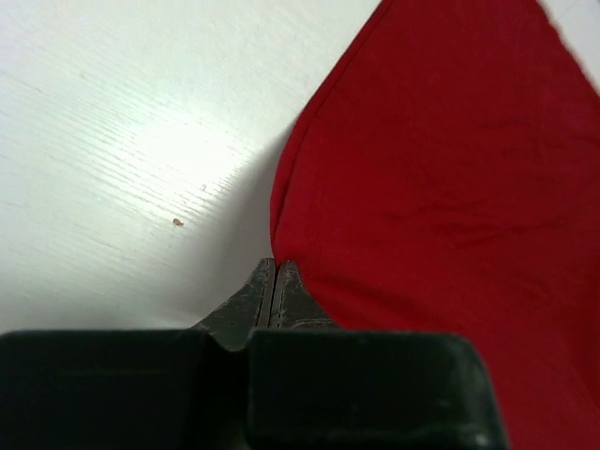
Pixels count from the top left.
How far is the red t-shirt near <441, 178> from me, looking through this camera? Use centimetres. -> 34.1
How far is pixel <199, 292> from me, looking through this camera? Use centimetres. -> 25.1
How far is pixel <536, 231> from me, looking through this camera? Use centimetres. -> 39.5
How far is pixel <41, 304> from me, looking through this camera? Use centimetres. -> 21.3
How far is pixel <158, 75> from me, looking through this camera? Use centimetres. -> 24.2
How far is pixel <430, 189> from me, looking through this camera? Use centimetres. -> 33.7
